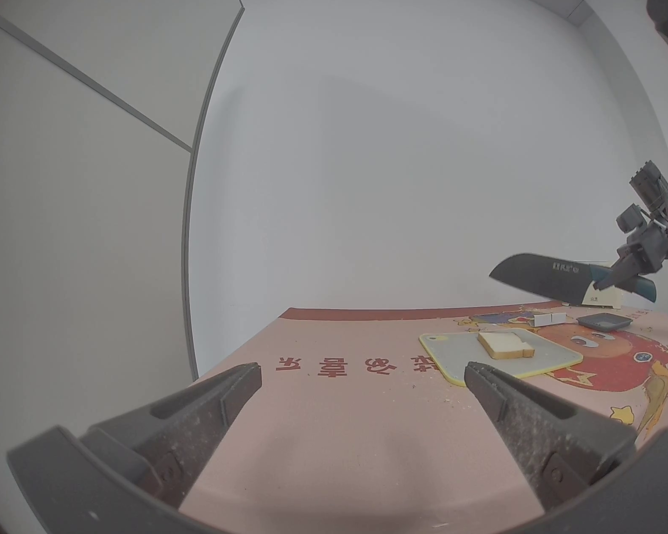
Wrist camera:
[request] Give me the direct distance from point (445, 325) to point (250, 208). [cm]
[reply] 66.5
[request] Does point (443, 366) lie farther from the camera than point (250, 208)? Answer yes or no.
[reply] No
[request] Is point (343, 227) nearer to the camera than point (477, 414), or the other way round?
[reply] point (477, 414)
